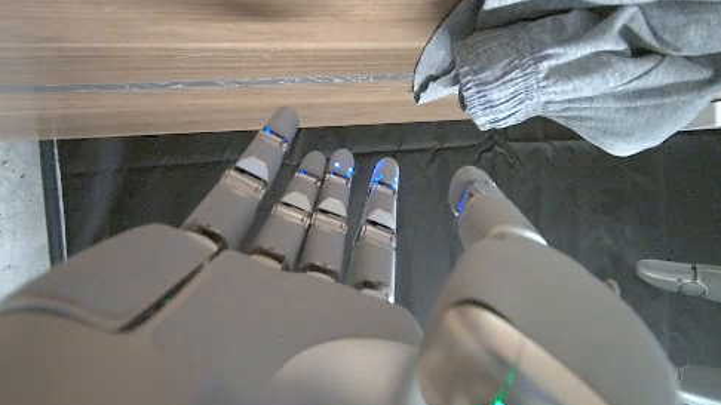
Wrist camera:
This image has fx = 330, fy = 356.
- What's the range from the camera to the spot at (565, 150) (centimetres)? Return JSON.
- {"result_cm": 68.2}
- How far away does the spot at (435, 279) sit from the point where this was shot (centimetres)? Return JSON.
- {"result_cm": 62.4}
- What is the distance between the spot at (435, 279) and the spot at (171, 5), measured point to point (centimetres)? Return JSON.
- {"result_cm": 56.0}
